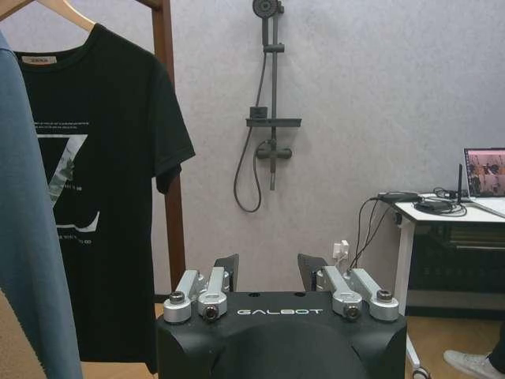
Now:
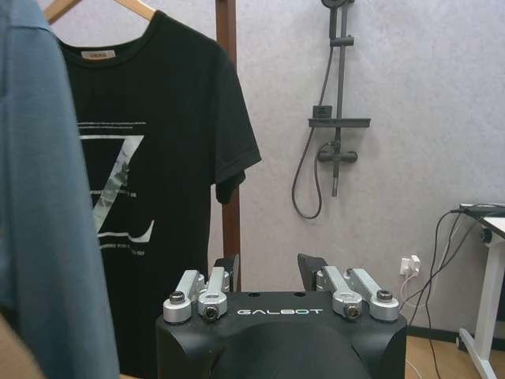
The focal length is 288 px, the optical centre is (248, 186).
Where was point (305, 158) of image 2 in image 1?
[245, 155]
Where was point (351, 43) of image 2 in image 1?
[282, 50]
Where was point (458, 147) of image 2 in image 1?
[375, 143]
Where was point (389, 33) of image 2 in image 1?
[315, 42]
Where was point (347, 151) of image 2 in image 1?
[282, 149]
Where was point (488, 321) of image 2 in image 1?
[402, 291]
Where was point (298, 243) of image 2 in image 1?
[242, 236]
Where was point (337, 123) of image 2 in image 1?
[272, 123]
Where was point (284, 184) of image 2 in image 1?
[227, 180]
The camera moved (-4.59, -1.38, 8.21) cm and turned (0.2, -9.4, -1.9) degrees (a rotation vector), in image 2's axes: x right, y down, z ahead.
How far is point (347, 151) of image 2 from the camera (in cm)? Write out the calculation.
Match in image 1: (282, 149)
Lens distortion: small
With the camera's turn undone = (282, 149) rotated by (-0.2, 9.4, 1.9) degrees = (333, 151)
Disparity in x = 333 - 347 = -14 px
Pixels from centre = 333 - 248 = 85 px
Depth = (focal length * move right - pixels from centre * move ahead) / disparity = (288 * (-4.59) - 85 * 8.21) / (-14) = (-1321.92 - 697.85) / (-14) = -2019.77 / (-14) = 144.3 cm
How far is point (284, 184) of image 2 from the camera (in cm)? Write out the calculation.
Match in image 1: (227, 180)
Lens distortion: small
With the camera's turn undone = (227, 180) rotated by (-0.2, 9.4, 1.9) degrees = (275, 181)
Disparity in x = 275 - 284 = -9 px, too small to triangulate
Estimated depth ≈ 156.8 cm
